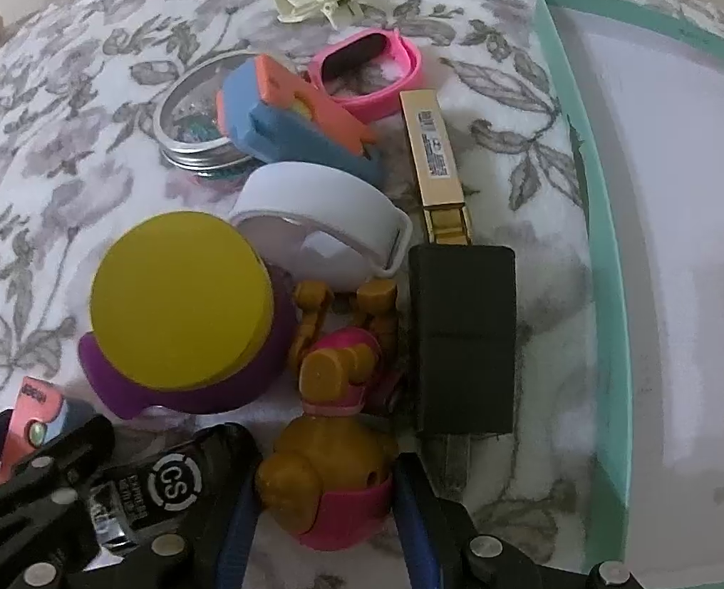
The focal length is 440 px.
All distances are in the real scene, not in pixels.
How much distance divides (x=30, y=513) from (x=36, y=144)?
0.272 m

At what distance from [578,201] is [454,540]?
0.143m

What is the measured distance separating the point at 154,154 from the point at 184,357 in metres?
0.156

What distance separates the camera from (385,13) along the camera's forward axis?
9.04 inches

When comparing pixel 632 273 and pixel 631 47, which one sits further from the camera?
pixel 631 47

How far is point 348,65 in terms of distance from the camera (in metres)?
0.202

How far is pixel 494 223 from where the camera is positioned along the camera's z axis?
0.162 meters

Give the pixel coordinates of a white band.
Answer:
(321,217)

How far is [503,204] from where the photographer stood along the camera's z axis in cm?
16.6

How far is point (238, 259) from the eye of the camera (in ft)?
0.325

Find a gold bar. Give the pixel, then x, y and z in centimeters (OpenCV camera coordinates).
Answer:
(432, 152), at (2.6, -5.3, 15.5)

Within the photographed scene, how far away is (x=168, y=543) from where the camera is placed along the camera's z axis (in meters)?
0.067

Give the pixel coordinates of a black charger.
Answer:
(464, 338)

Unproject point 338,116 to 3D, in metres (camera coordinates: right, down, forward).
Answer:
(-0.008, -0.066, 0.152)

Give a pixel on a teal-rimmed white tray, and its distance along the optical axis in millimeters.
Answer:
[599, 274], 139 millimeters

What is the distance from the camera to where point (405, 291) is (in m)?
0.141

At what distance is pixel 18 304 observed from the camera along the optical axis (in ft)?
0.581

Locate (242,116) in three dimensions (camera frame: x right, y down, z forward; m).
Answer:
(-0.034, -0.053, 0.119)

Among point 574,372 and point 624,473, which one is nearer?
point 624,473

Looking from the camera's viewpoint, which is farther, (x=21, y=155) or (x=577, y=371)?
(x=21, y=155)

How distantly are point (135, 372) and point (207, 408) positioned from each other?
1.48 inches
